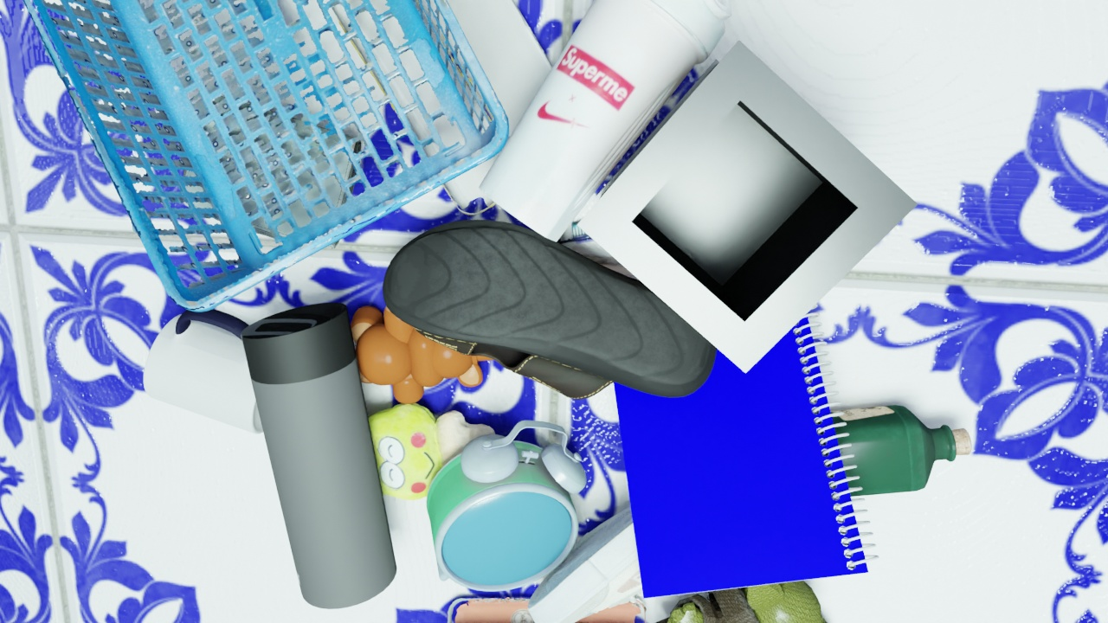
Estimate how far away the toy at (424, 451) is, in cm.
70.1
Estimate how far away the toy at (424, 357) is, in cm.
67.6
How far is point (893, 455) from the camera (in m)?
0.610
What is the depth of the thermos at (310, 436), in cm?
65.4
